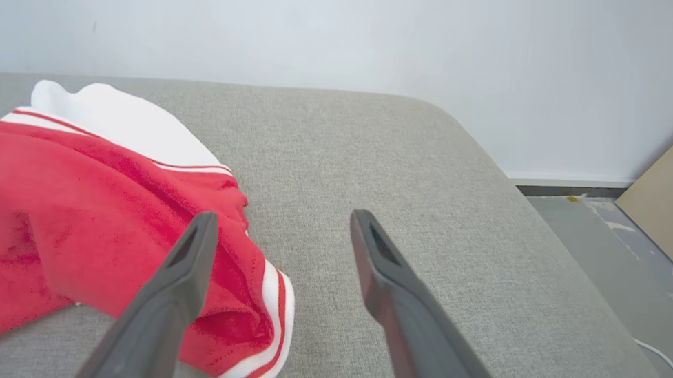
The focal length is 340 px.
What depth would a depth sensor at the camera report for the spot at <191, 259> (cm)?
8.6
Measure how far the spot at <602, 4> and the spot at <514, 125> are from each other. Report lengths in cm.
24.8
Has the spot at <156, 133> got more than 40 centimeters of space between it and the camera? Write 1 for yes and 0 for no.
0
